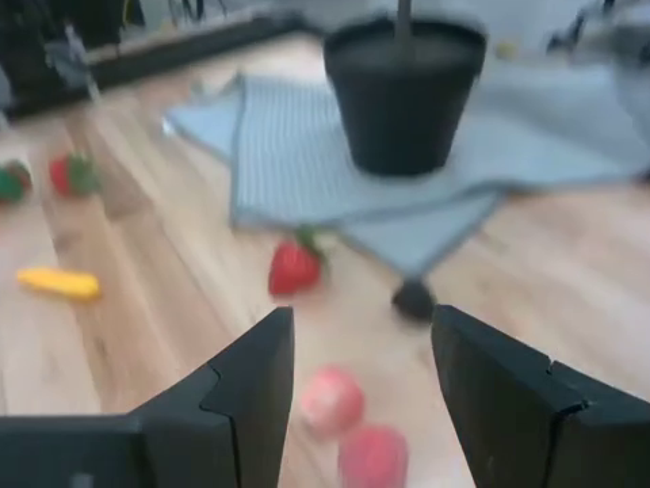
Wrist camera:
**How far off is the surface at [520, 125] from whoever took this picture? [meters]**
0.399

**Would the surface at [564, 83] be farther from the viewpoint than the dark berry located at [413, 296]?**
Yep

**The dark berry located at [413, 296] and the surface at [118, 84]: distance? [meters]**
0.509

